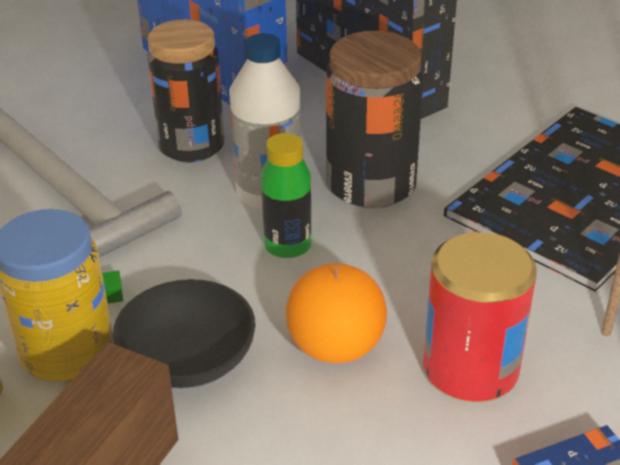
**Question:** Which object has the greater depth, the spot at 466,309 or the bowl at pixel 188,329?
**Answer:** the bowl at pixel 188,329

**Question:** What's the camera depth reading for the hammer at pixel 86,196? Use mm. A rough figure will do.
**Answer:** 931 mm

**Question:** How far does the hammer at pixel 86,196 sit from the bottle at pixel 261,111? Use mm. A rough figure will do.
**Answer:** 181 mm

**Question:** How much distance separates the camera from the bottle at pixel 261,111? Use mm. A rough figure will do.
**Answer:** 886 mm

**Question:** Which is the closer of the two, the jar at pixel 373,118 or the spot at 449,326?
**Answer:** the spot at 449,326

